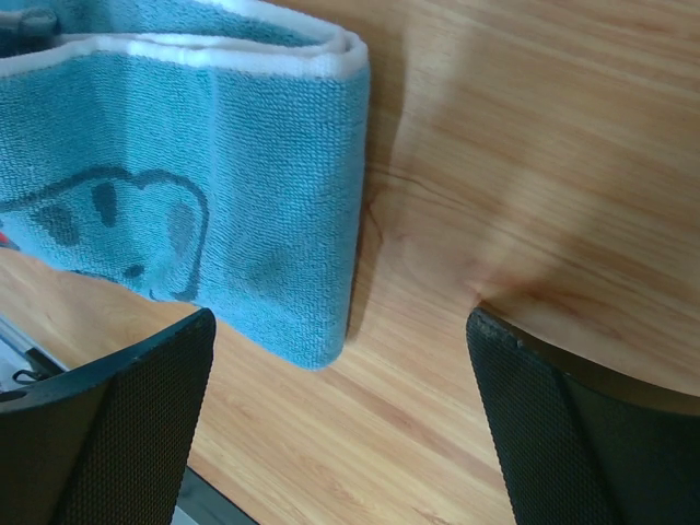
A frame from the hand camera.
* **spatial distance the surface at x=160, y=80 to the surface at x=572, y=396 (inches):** 6.0
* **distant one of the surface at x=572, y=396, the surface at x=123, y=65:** surface at x=123, y=65
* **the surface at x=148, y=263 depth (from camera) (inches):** 8.2
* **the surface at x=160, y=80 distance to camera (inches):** 5.7
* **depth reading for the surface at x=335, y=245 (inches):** 5.5
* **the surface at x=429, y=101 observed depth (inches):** 4.7
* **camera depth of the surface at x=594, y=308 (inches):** 4.9
